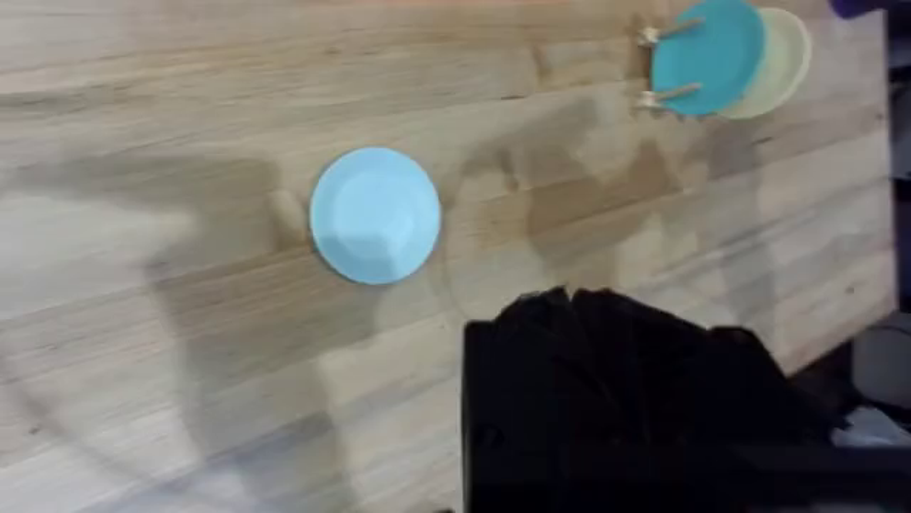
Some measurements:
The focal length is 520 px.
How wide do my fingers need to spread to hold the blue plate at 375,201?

11.3 centimeters

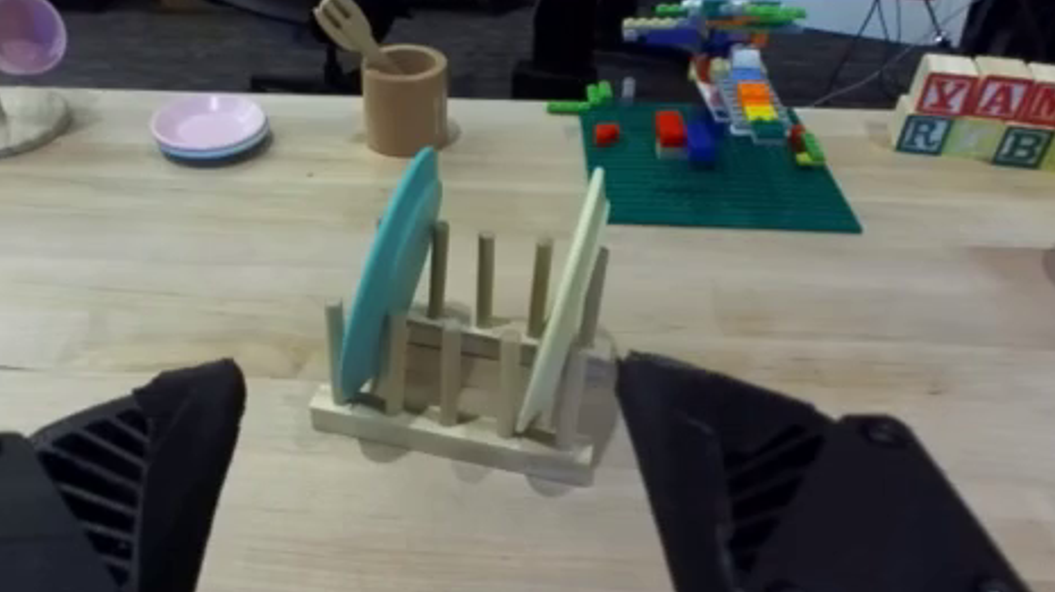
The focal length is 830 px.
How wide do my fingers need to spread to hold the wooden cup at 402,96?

5.5 centimeters

